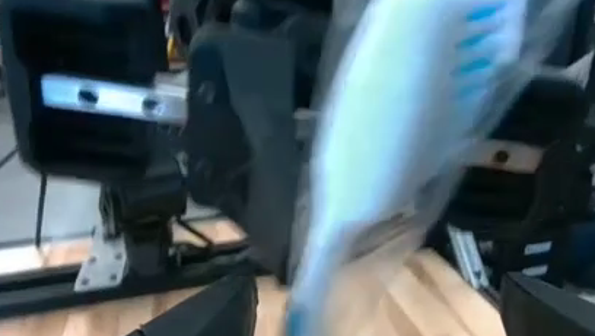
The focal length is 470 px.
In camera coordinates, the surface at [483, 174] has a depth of 0.18 m.
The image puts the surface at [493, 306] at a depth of 0.52 m.
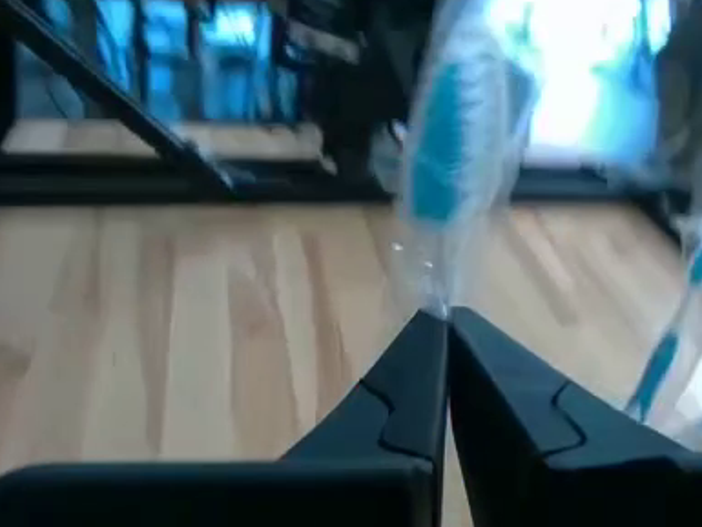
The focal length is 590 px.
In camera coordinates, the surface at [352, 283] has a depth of 0.53 m.
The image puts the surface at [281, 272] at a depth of 0.53 m.
